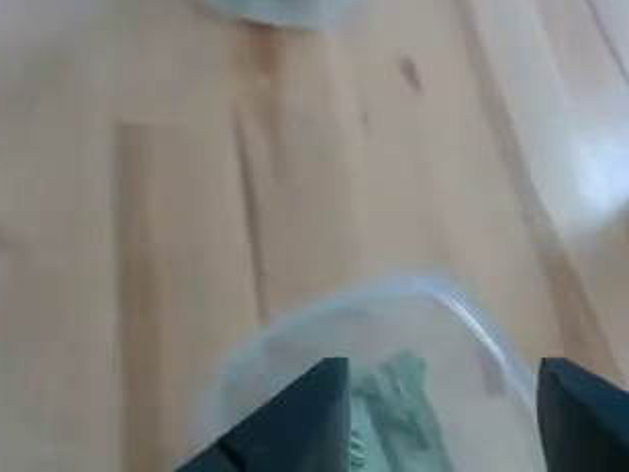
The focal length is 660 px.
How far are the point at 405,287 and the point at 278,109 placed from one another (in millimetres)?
87

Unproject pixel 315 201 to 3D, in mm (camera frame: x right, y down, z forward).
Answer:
(1, -13, 251)

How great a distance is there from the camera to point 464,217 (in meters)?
0.268

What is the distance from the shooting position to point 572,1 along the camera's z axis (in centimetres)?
38.2

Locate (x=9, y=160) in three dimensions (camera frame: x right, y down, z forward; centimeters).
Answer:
(-9.5, -2.3, 22.5)

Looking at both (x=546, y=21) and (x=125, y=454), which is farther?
(x=546, y=21)

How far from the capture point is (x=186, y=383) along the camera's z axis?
201 millimetres

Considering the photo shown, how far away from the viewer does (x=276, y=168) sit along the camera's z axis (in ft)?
0.834

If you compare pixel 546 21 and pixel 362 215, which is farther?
pixel 546 21

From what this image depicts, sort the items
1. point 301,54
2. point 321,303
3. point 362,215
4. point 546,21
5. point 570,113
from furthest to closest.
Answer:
point 546,21
point 570,113
point 301,54
point 362,215
point 321,303

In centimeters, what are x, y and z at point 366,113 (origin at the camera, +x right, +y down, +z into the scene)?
(2.3, -5.1, 28.3)

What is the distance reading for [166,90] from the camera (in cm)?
25.9

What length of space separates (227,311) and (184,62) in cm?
10.6

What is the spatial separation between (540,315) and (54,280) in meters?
0.171

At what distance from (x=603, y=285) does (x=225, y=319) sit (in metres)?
0.160

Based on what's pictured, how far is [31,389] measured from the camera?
0.189m

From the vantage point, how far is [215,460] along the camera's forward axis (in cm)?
7.1

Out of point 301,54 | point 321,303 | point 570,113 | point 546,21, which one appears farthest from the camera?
point 546,21

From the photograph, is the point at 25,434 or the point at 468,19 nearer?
the point at 25,434

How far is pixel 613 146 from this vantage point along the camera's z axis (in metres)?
0.323

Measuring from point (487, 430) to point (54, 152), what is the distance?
171 mm

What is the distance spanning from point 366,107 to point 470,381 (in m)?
0.124

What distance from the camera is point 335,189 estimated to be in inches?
10.11
